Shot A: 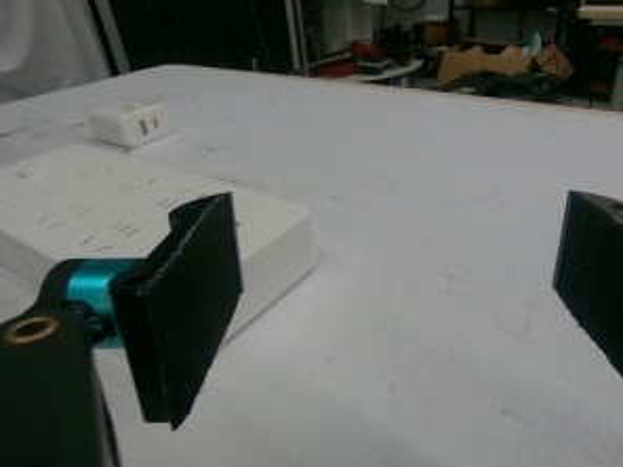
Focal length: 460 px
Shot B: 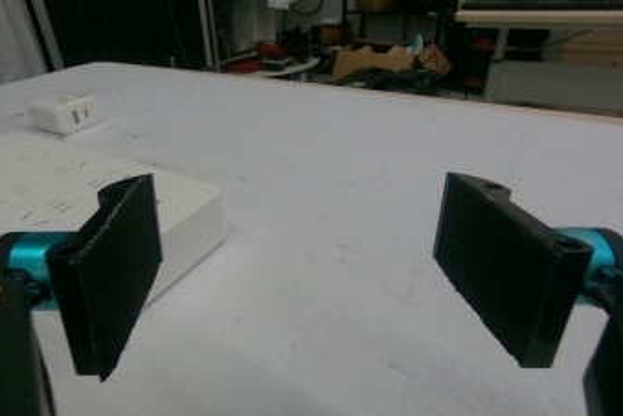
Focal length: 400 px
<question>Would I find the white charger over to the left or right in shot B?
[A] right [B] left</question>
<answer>[B]</answer>
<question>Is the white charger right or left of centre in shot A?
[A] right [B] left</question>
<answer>[B]</answer>
